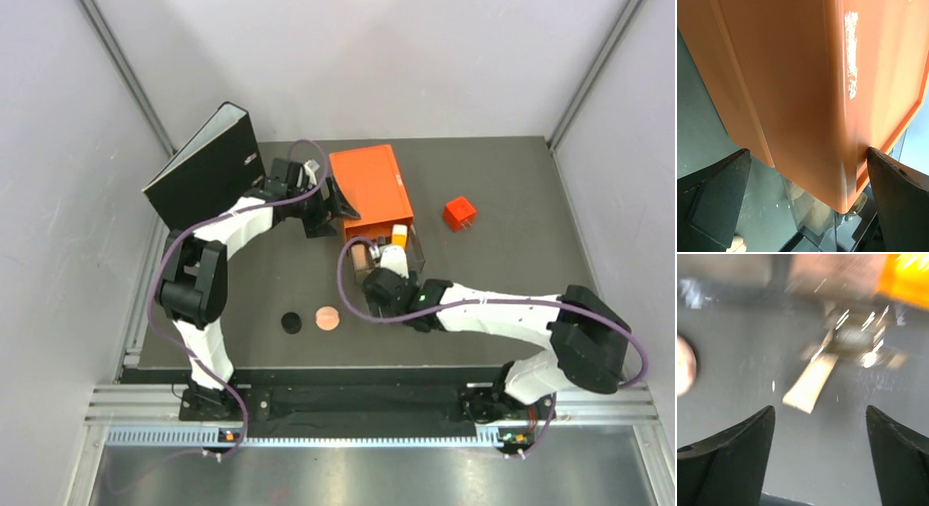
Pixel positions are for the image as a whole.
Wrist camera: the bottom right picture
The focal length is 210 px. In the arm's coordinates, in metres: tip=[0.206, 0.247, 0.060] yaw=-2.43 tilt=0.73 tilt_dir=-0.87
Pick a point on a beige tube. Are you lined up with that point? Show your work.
Beige tube: at (811, 382)
Going straight down, the gripper lands at: (820, 395)
Error right in the image ≈ -0.009 m
Error up in the image ≈ 0.013 m
Image right, in the arm's axes = (cos(yaw), sin(yaw)) = (cos(-2.43), sin(-2.43)) = (-0.757, -0.653)
Image up, in the arm's axes = (-sin(yaw), cos(yaw)) = (0.653, -0.757)
Move = error right × image right + error up × image up = -0.009 × (-0.757, -0.653) + 0.013 × (0.653, -0.757) = (0.015, -0.004) m
Target = tip + move = (0.206, 0.247) + (0.015, -0.004) = (0.221, 0.243) m
Distance to move = √(0.015² + (-0.004)²) = 0.016 m
Lined up (within 0.02 m)? 0.016 < 0.02, so yes
